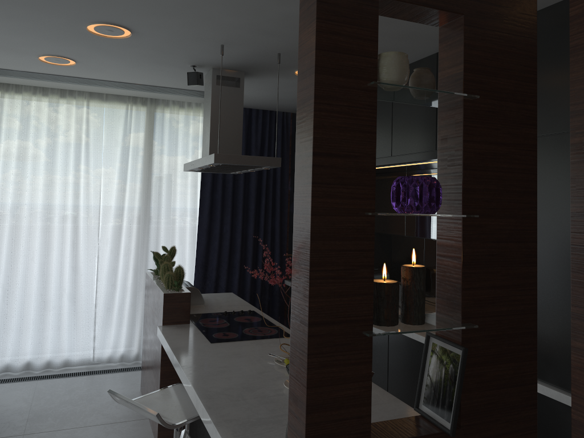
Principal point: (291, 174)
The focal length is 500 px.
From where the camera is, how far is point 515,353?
142 cm

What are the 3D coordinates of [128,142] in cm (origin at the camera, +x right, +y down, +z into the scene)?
(-157, -30, 483)

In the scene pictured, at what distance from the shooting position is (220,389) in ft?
7.06

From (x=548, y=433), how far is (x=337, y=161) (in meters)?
1.95

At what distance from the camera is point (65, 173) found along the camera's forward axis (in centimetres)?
465

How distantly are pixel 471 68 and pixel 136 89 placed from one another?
3668 millimetres

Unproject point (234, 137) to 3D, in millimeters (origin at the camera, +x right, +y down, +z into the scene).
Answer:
(-428, -276, 3765)

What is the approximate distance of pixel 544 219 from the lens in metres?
2.39

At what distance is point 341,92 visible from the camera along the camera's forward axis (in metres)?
1.24

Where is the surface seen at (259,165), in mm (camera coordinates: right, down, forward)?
(-210, -57, 3222)

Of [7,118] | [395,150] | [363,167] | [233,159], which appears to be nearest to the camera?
[363,167]

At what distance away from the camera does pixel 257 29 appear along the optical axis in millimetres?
2881

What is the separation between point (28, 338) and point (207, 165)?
2653mm

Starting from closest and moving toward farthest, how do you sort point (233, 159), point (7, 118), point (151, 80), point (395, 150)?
point (233, 159), point (395, 150), point (151, 80), point (7, 118)

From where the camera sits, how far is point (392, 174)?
4.44 metres

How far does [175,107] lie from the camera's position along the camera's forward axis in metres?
5.06

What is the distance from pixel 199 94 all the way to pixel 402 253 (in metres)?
2.36

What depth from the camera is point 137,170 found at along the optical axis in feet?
16.1

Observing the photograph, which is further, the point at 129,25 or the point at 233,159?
the point at 233,159

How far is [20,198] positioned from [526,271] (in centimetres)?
434

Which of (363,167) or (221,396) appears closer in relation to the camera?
(363,167)

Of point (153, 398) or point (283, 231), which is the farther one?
point (283, 231)

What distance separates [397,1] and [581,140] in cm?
123
